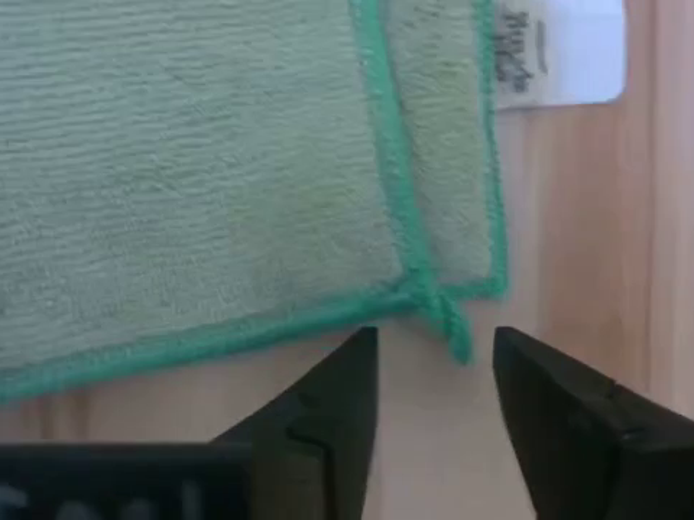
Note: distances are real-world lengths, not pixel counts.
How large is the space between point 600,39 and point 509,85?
2.9cm

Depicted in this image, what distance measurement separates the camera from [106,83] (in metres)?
0.104

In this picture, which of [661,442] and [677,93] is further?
[677,93]

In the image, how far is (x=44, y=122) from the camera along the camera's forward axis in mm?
103

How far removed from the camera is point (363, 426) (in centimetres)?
9.9

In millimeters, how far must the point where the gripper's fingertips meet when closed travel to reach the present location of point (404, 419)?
24

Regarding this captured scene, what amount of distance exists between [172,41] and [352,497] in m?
0.101

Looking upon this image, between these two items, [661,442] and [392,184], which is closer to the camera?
[661,442]

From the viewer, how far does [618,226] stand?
12.2cm

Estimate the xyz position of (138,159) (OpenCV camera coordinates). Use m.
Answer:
(-0.045, -0.022, 0.106)

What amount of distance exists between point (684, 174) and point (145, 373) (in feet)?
0.489

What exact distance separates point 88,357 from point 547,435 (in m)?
0.096

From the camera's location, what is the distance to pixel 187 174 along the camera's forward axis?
0.352 feet

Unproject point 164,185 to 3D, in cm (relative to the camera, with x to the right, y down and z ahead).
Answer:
(-4.0, -1.6, 10.7)

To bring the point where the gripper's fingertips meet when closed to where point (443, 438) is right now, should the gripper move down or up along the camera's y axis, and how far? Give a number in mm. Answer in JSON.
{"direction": "down", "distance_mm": 27}

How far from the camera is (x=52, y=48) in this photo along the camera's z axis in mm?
102

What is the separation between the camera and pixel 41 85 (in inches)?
4.04

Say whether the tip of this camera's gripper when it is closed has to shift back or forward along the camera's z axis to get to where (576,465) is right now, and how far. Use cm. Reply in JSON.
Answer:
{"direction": "back", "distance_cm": 3.4}

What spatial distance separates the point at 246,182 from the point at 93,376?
0.053m

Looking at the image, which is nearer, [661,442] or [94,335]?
[661,442]

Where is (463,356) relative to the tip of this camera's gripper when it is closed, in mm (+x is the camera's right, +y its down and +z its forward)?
(9, 5, 11)

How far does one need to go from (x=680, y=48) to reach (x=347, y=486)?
0.140 m

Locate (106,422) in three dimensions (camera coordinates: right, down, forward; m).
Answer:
(-0.052, 0.036, 0.108)

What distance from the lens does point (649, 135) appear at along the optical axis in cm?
12.1

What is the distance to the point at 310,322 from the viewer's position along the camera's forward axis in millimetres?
112
